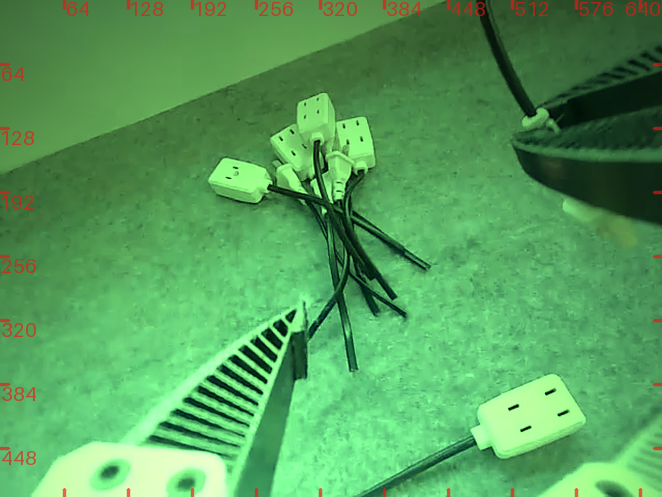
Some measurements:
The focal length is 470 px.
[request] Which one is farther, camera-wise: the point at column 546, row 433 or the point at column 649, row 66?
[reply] the point at column 546, row 433
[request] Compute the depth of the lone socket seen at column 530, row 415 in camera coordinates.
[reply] 24.9 centimetres
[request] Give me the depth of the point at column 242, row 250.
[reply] 37.3 centimetres
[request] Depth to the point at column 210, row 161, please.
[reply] 44.0 centimetres
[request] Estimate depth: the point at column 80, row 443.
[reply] 31.5 centimetres
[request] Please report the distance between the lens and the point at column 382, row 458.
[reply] 27.0 centimetres
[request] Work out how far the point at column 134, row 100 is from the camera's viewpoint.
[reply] 48.8 centimetres
